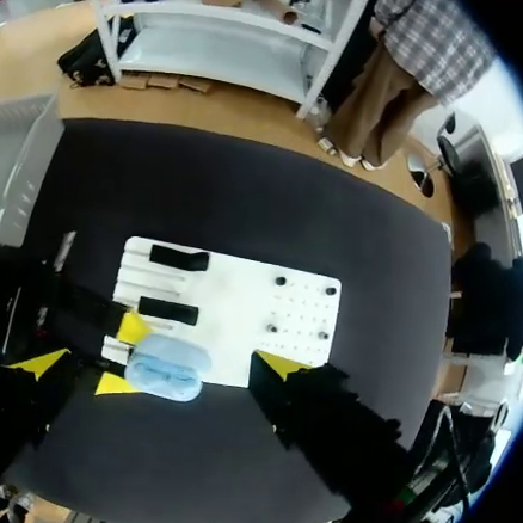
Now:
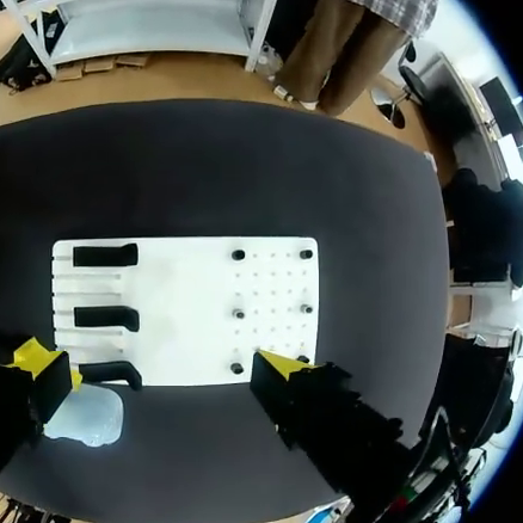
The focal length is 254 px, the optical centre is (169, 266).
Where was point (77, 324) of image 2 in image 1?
[139, 311]
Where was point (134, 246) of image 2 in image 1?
[205, 255]
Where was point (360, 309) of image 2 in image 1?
[366, 347]
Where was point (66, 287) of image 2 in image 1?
[132, 277]
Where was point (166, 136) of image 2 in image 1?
[239, 171]
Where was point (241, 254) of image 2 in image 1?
[283, 281]
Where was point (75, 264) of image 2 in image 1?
[151, 259]
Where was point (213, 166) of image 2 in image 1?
[272, 205]
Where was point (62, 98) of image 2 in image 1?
[125, 105]
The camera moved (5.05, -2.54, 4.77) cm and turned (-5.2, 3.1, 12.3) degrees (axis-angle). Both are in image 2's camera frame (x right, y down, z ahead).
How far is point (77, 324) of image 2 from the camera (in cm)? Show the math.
Same point in image 1: (139, 311)
Lens distortion: too large to triangulate
Depth ≈ 23.0 cm
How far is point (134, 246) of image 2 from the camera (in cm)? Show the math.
Same point in image 1: (205, 255)
Lens distortion: small
With the camera's turn undone = (205, 255) rotated by (5.2, -3.1, -12.3) degrees = (186, 226)
Shift in x = 186 − 134 = 52 px
Pixels from centre = 186 − 169 = 17 px
Depth = (focal length × move right − pixels from centre × move ahead) ÷ shift = (254 × 5.05 − 17 × 4.77) ÷ 52 = (1282.7 − 81.09) ÷ 52 = 1201.61 ÷ 52 = 23.1 cm
